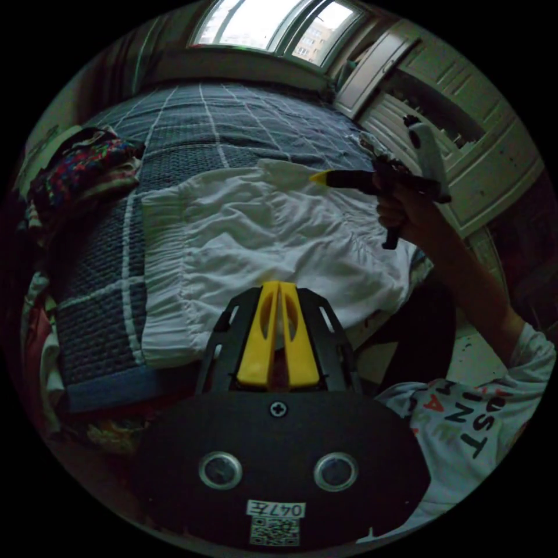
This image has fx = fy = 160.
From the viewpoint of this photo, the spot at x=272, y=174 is 30.6 centimetres away.
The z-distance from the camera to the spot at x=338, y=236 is 34.2 centimetres.
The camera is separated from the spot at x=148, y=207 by 17.3 centimetres.
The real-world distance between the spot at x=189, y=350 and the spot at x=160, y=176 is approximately 36.7 centimetres.
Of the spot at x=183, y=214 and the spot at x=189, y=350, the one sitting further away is the spot at x=183, y=214.
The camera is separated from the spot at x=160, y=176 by 25.8 centimetres.
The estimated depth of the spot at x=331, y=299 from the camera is 26.4 centimetres.
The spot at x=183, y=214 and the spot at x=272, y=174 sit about 20.7 centimetres from each other.
